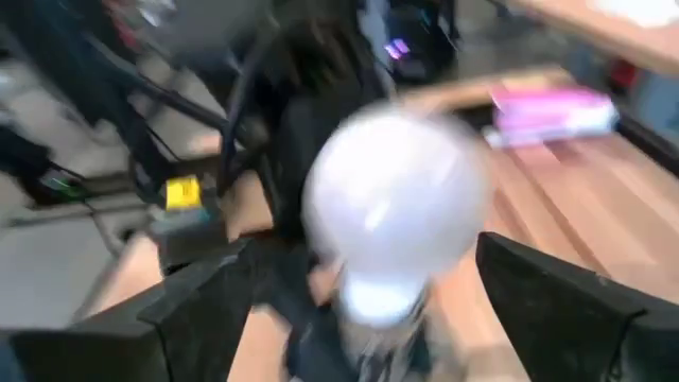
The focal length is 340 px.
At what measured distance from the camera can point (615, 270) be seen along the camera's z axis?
12.61 inches

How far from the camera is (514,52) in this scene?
2290 millimetres

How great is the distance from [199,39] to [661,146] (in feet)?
1.738

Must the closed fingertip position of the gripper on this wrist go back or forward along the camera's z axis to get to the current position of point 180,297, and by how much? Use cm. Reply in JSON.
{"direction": "back", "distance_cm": 4.2}

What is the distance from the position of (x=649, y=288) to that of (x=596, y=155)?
201 millimetres

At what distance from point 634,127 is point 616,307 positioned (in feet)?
1.769

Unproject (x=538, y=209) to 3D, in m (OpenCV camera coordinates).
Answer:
(0.228, 0.020, 0.397)

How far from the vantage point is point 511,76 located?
0.651 m

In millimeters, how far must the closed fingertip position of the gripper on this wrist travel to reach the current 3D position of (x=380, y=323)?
53

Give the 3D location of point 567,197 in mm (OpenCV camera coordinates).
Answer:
(263, 6, 400)

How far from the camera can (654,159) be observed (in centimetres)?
41.3

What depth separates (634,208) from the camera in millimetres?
367

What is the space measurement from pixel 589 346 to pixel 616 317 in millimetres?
10

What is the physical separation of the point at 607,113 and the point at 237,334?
55.6cm

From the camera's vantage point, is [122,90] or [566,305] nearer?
[566,305]

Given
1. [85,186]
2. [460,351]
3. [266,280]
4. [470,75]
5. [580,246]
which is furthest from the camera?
[470,75]

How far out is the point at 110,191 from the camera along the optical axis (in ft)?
2.135

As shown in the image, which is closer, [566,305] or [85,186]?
[566,305]

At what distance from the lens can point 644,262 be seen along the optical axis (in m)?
0.319

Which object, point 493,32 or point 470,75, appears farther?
point 493,32

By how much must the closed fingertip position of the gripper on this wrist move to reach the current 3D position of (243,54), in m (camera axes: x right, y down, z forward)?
(-0.060, -0.089, 0.070)

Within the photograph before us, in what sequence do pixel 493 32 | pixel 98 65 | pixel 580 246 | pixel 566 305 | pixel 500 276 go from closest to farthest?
pixel 566 305 → pixel 500 276 → pixel 580 246 → pixel 98 65 → pixel 493 32

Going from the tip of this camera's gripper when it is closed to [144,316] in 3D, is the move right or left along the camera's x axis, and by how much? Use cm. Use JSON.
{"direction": "left", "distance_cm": 4.4}

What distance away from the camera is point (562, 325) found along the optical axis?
0.242 ft

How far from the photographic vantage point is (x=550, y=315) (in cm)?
7.7

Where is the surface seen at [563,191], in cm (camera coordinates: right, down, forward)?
(26.5, -0.1, 40.8)

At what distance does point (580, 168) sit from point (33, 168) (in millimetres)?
888
